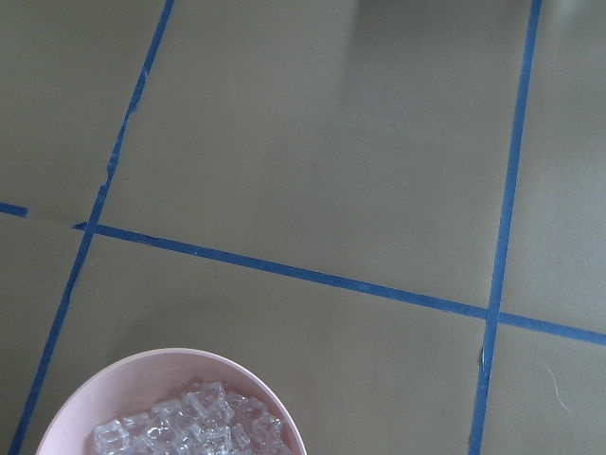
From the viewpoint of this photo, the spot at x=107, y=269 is 0.435 m away.
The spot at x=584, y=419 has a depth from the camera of 0.383 m.
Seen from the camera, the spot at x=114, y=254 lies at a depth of 0.438 m.
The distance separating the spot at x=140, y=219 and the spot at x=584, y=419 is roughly 0.453 m.
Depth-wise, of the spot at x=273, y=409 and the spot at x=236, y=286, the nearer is the spot at x=273, y=409.
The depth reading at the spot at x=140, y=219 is 0.445 m.
